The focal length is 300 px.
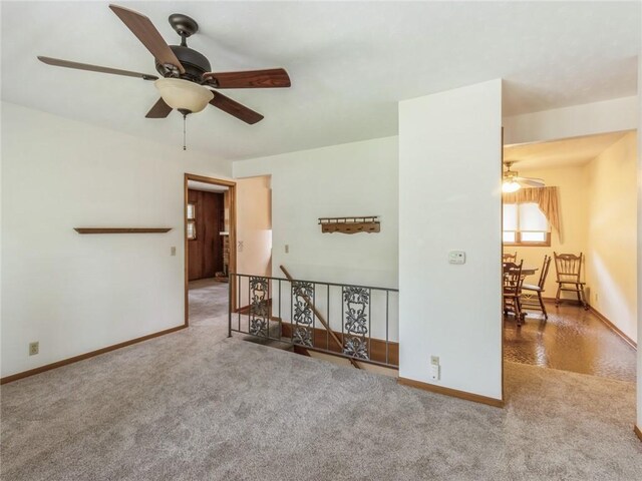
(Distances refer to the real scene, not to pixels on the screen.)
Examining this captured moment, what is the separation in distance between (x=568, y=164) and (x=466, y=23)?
18.2 ft

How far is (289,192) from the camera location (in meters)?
4.44

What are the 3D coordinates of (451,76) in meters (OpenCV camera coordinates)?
(0.97, -1.22, 2.21)

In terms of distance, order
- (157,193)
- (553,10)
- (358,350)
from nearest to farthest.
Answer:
(553,10), (358,350), (157,193)

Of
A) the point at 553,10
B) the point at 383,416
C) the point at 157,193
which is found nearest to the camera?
the point at 553,10

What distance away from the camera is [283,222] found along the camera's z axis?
4512 millimetres

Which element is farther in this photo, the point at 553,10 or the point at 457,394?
the point at 457,394

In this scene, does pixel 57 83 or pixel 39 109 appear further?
pixel 39 109

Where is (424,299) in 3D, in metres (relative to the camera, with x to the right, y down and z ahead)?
(0.89, 0.50, 2.54)

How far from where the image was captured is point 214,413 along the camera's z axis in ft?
7.26

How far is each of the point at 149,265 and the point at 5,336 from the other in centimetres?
140

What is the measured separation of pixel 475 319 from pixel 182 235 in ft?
12.1

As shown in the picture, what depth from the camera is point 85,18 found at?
157cm

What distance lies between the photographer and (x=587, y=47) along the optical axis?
6.08 feet

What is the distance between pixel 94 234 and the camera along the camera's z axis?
3234mm

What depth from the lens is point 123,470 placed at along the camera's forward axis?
1.69 metres

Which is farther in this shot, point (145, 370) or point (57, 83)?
point (145, 370)

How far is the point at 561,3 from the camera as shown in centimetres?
149

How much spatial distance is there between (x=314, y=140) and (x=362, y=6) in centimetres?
233

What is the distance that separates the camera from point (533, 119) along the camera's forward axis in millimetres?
2947

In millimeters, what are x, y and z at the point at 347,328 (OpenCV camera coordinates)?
(287, 948, 3201)

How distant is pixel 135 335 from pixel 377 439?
309 centimetres

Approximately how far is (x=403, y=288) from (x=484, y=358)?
0.80 m
